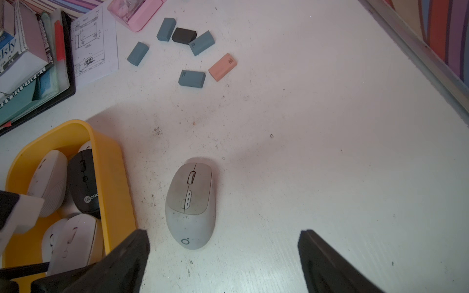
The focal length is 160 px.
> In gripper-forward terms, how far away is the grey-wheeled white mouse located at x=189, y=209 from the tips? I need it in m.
Around 0.090 m forward.
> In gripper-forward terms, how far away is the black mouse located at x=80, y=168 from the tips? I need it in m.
Around 0.141 m forward.
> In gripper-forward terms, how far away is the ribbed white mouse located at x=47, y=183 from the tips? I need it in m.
Around 0.135 m forward.
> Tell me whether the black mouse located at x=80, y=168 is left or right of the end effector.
left
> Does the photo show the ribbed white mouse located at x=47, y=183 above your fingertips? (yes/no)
Yes.
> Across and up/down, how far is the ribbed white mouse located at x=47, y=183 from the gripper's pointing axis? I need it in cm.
Shift 27.7 cm left and 7.2 cm down.
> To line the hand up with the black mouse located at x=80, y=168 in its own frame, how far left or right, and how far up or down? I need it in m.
Shift 0.222 m left and 0.049 m down.
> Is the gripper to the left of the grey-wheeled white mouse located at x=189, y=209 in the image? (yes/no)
No
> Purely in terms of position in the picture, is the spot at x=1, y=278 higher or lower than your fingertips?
The spot at x=1, y=278 is lower in the picture.
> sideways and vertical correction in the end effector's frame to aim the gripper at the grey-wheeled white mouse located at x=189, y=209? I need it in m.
Shift 0.051 m left and 0.072 m down.
